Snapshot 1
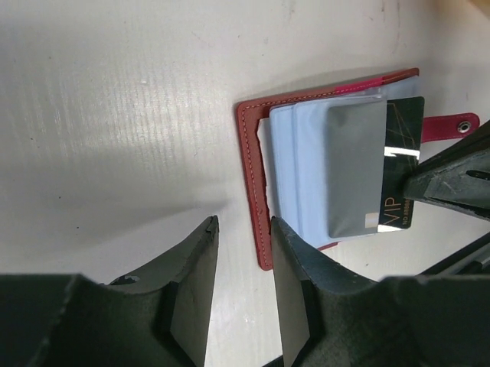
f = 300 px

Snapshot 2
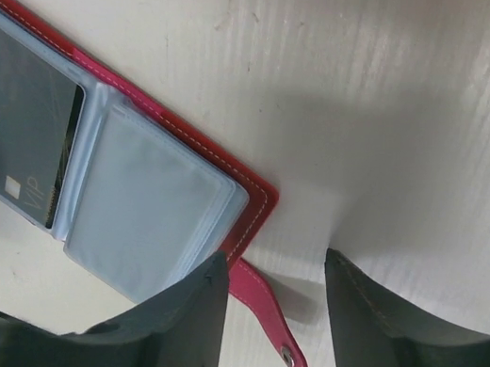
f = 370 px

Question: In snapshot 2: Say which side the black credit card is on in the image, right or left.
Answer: Left.

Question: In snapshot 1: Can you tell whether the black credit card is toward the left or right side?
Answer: Right.

